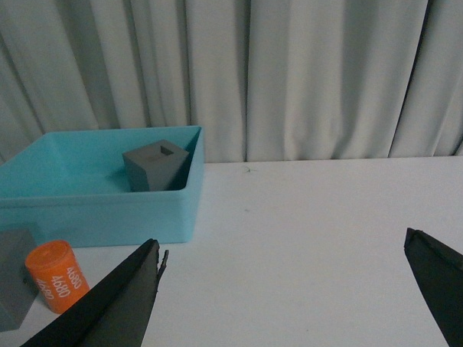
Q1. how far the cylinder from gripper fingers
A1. ~35.8 centimetres

